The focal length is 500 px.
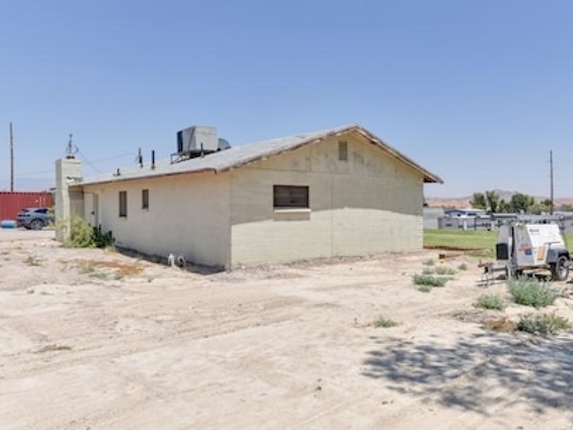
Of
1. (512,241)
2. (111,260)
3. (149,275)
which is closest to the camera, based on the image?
(512,241)

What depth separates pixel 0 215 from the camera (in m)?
41.9

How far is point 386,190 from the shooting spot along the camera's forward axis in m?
17.2

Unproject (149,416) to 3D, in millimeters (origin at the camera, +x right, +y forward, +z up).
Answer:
(-1073, 4144, -1601)

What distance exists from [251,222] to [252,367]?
8983mm

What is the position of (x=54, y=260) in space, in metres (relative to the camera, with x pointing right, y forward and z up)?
(-7.21, 16.71, -1.44)

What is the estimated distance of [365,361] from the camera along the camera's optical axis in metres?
5.28

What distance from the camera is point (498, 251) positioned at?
35.5 ft

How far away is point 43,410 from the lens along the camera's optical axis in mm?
4387

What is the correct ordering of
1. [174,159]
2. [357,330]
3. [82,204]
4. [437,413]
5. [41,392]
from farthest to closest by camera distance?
[82,204]
[174,159]
[357,330]
[41,392]
[437,413]

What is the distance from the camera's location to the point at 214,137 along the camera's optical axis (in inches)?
795

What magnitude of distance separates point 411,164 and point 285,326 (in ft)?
38.4

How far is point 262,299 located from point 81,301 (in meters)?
3.22

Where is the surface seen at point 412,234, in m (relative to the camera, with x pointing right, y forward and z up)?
(4.65, 17.98, -0.71)

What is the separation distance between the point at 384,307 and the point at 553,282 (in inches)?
190

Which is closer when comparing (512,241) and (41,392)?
(41,392)

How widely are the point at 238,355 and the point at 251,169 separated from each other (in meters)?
8.98

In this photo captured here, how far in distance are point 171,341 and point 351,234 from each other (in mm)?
10505

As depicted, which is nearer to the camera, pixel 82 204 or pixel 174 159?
pixel 174 159

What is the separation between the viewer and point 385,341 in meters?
6.04

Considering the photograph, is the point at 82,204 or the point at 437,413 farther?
the point at 82,204

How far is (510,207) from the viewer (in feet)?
171

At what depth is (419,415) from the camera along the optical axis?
3.87 meters
